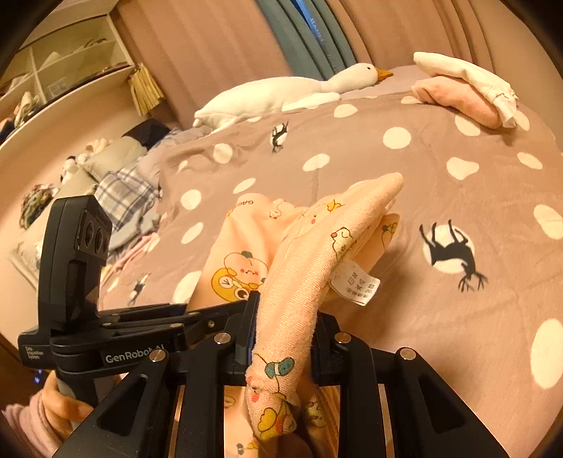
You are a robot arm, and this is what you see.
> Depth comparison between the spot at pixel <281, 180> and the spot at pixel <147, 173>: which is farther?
the spot at pixel <147, 173>
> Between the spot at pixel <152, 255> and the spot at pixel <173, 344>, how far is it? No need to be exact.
0.51 m
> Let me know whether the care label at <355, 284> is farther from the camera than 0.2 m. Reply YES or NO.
NO
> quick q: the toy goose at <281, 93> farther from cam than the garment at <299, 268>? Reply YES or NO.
YES
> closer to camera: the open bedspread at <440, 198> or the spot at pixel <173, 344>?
the spot at pixel <173, 344>
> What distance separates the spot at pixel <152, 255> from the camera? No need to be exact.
0.52 m
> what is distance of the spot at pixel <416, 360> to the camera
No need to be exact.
0.06 m
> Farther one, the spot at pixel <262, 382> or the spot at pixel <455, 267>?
the spot at pixel <455, 267>
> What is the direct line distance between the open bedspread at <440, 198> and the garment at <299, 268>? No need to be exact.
0.27 m
